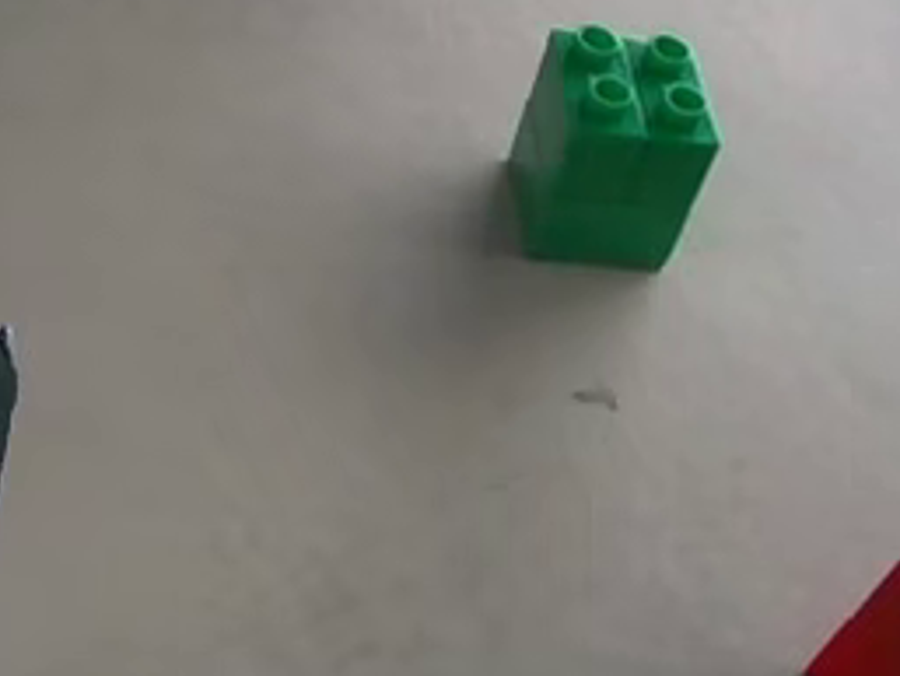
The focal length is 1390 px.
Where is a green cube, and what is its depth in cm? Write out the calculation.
Location: (618, 141)
Opposite edges: (598, 262), (630, 40)
Size in the image = sqrt((630 - 598)**2 + (262 - 40)**2) = 224 px
Real size ~ 4.6 cm
Depth = focal length * real size / size in the image = 1390 * 4.6 / 224 = 28.5 cm
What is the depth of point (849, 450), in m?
0.266
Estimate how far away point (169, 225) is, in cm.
27.5
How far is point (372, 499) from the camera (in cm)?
23.9
